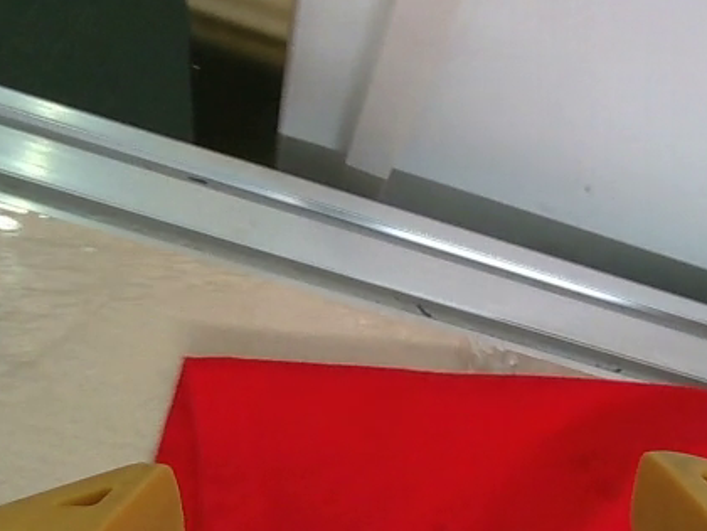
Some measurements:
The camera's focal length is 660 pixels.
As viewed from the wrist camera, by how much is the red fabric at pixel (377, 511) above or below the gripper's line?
108 mm down
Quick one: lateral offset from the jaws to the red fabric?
8 mm left
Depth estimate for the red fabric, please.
224 mm
